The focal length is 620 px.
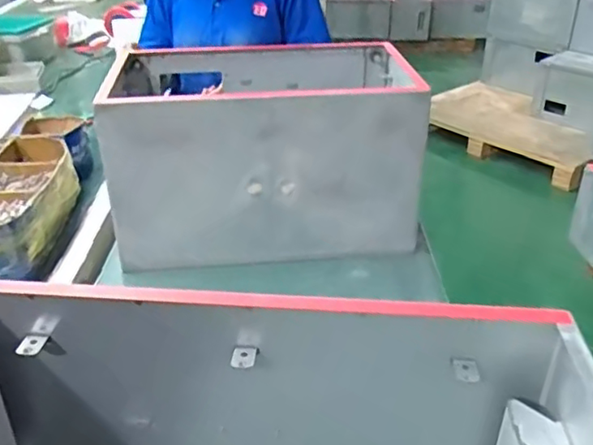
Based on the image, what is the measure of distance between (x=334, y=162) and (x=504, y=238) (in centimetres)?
170.6

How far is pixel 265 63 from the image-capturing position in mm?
1273

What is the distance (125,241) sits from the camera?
109.6 cm

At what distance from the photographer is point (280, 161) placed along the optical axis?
40.50 inches

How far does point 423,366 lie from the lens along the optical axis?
67.4 cm

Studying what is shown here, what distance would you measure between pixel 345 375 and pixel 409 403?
74 mm

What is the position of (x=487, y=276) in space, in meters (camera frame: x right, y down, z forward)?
(0.753, 0.212, 2.460)

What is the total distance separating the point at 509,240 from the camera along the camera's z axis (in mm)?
2510

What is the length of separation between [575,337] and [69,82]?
2148 mm

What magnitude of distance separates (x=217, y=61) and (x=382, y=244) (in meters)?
0.51

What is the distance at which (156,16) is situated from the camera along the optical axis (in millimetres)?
1484

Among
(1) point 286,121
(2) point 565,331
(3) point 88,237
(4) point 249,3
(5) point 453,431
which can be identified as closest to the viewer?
(2) point 565,331

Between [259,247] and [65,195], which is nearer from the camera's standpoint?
[259,247]

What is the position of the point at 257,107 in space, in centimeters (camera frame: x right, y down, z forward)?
(-6.0, -17.8, 96.6)

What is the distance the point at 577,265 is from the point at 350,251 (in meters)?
1.55

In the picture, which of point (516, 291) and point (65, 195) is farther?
point (516, 291)

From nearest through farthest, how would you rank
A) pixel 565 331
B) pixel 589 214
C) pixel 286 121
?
pixel 565 331, pixel 286 121, pixel 589 214

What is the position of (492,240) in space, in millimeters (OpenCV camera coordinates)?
(784, 73, 2508)

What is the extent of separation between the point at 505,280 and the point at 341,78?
4.731 feet

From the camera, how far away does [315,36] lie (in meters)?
1.39

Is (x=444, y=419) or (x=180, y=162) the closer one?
(x=444, y=419)

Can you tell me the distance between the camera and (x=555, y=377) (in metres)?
0.53

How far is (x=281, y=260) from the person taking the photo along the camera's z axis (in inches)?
43.53
